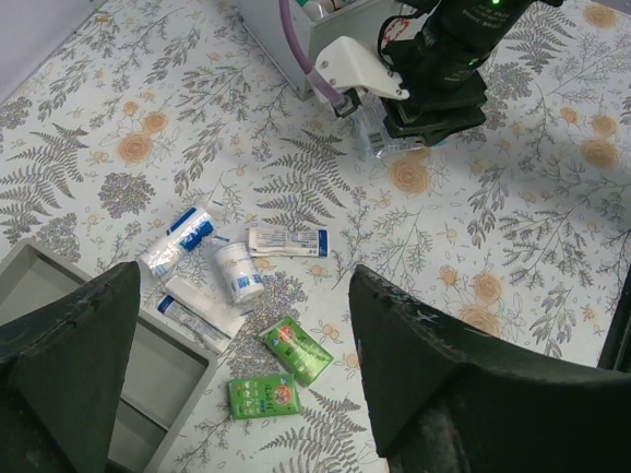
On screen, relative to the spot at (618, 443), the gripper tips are higher.
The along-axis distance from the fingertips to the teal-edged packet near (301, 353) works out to 98 mm.
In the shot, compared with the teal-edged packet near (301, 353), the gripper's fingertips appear higher.
